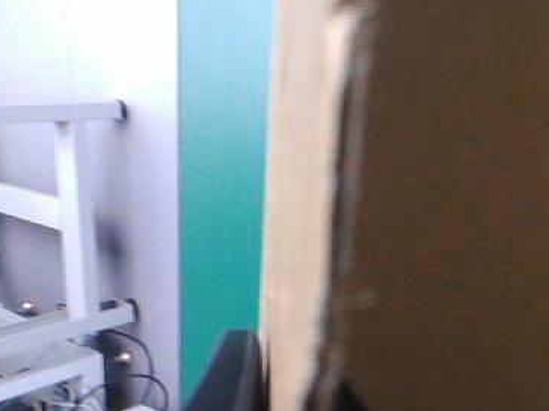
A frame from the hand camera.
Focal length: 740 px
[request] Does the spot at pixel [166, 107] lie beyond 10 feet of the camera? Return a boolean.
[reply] False
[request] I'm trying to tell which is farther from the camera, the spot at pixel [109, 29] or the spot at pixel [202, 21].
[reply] The spot at pixel [109, 29], by depth.
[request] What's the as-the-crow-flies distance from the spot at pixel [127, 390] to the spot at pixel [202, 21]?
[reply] Close to 5.9 feet.
